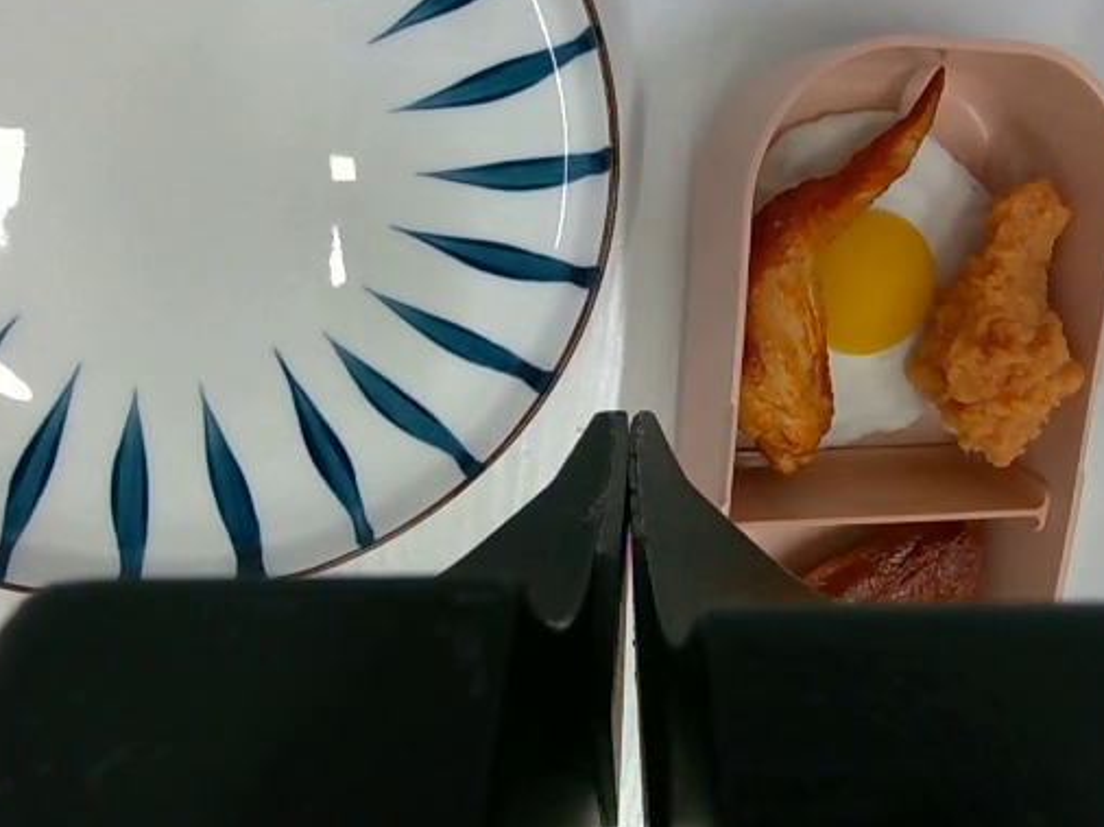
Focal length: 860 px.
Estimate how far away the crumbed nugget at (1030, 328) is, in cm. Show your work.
Physical size ≈ 3.4 cm
Endpoints: (952, 283), (1073, 354)
Size in pixels = √((1073 − 952)² + (354 − 283)²) = 140 px
Depth = focal length × physical size / size in pixels = 860 × 3.4 / 140 = 20.9 cm
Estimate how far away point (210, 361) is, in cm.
19.9
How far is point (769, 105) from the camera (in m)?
0.19
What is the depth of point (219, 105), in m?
0.19
